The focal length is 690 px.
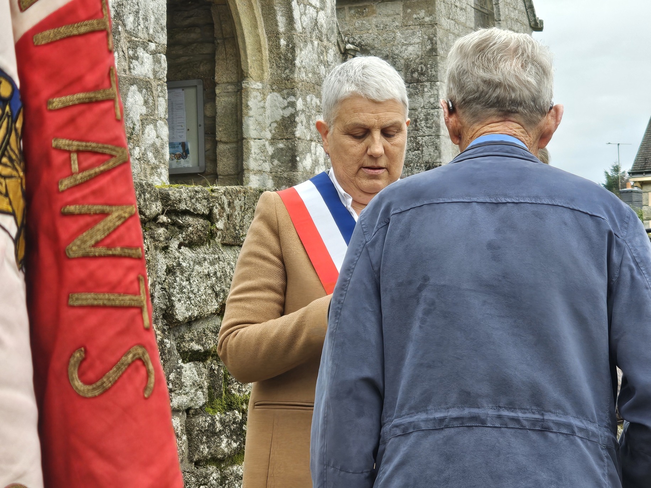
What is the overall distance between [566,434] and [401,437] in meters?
0.30

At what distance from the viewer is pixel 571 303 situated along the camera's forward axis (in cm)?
126

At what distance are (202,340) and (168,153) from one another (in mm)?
2246

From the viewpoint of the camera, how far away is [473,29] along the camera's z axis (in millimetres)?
9602

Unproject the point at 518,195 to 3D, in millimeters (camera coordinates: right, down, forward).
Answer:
(373, -94, 1324)

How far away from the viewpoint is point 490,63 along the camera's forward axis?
4.76 ft

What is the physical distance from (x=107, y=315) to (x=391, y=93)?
1419 mm

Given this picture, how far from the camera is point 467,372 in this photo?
49.7 inches

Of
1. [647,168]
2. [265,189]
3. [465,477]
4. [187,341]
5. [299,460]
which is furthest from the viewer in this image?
[647,168]

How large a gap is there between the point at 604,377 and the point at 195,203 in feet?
6.65

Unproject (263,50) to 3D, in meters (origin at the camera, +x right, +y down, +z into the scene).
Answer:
(-0.56, -1.76, 6.25)

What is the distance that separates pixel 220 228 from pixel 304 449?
1.50 meters

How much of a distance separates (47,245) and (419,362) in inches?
29.8

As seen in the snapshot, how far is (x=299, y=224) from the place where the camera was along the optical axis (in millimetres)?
1921

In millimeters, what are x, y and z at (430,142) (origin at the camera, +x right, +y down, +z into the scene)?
(1343, -1297, 8750)

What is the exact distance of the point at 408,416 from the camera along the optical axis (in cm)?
129

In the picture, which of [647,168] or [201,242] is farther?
[647,168]

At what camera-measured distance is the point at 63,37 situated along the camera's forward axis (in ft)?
2.54

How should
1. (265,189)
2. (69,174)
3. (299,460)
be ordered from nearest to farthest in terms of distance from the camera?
(69,174) → (299,460) → (265,189)

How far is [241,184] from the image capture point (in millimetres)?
6277

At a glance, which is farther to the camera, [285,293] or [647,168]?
[647,168]

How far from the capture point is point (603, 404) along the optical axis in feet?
4.17

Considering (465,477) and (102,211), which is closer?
(102,211)
